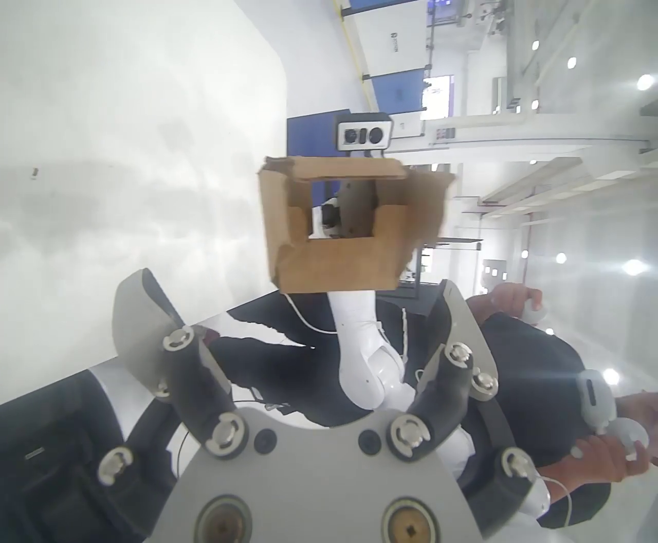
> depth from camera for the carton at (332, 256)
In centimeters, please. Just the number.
14.7
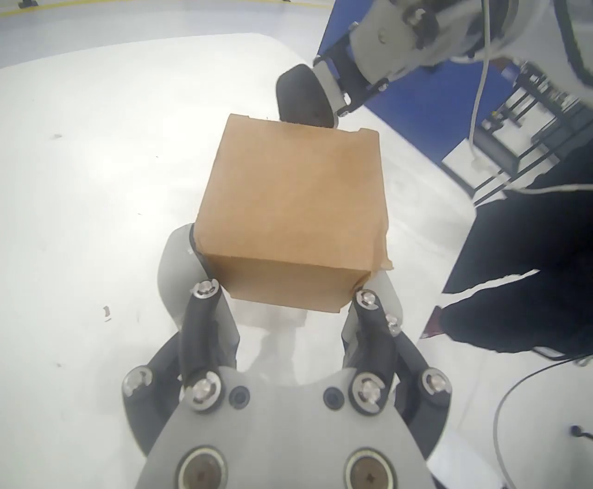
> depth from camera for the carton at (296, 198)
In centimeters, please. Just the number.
8.9
